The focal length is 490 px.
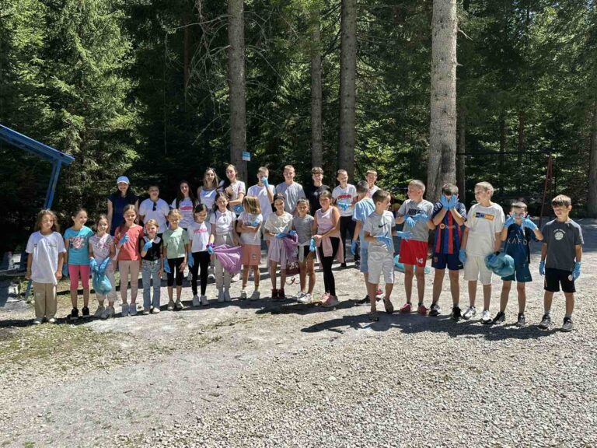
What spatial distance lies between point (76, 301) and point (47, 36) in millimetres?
13518

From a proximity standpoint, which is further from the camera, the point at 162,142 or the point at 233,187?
the point at 162,142

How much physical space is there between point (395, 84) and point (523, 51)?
676 centimetres

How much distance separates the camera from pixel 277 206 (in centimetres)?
759

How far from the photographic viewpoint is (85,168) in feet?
53.4

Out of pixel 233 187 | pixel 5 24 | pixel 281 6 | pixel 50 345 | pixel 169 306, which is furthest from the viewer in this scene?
pixel 5 24

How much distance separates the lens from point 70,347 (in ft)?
19.1

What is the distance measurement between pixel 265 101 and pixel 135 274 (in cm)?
1166

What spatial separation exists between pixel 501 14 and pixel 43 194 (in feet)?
56.7

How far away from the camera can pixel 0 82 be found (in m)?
16.0

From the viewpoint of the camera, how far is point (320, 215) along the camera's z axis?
7266 millimetres

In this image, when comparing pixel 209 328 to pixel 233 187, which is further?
pixel 233 187

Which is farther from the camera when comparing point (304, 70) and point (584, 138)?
point (584, 138)

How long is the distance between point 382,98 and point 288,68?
15.2 ft

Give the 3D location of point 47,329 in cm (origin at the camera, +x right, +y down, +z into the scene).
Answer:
(-331, 139, 653)

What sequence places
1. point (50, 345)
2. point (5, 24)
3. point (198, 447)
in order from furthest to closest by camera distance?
point (5, 24) → point (50, 345) → point (198, 447)

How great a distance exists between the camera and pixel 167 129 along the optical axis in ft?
49.6

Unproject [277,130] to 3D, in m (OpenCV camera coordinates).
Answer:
(-0.77, -3.39, 17.92)

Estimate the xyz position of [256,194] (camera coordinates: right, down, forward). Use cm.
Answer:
(-77, -53, 898)

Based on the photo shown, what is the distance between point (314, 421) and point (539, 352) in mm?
2723

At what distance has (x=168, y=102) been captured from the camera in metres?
17.5

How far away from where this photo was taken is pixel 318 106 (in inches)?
621

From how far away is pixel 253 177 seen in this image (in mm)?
16469
